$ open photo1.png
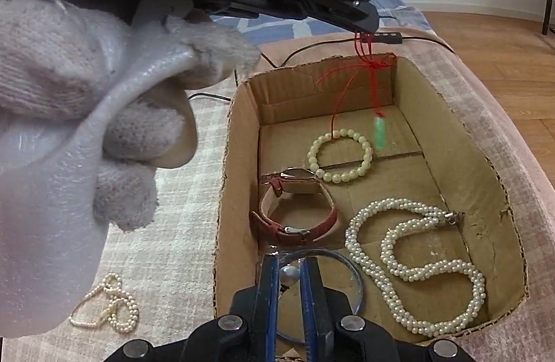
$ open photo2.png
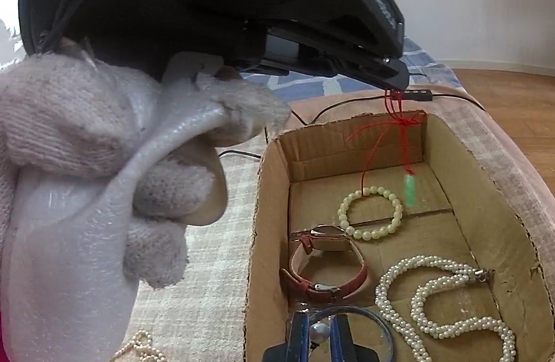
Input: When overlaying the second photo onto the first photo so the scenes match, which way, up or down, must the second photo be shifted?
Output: up
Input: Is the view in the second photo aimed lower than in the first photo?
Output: no
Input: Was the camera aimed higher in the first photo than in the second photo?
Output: no
